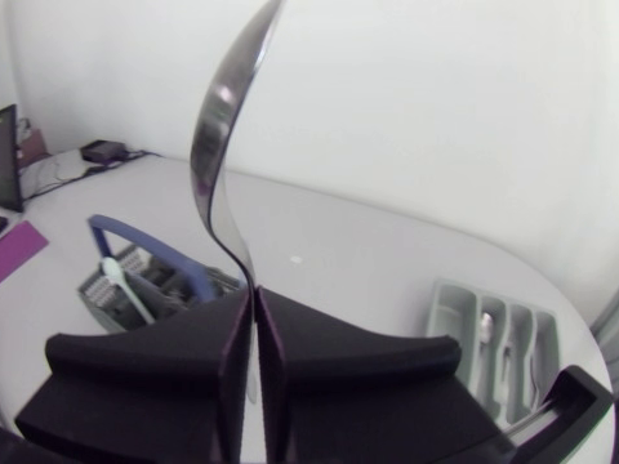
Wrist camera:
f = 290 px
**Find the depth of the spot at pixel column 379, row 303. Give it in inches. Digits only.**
19.9

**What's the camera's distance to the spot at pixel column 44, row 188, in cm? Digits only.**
78.2

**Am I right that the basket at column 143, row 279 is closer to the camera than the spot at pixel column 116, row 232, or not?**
no

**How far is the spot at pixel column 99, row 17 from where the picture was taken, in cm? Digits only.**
69.5

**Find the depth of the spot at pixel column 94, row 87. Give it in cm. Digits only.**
93.0

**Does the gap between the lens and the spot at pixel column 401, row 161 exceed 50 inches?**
no

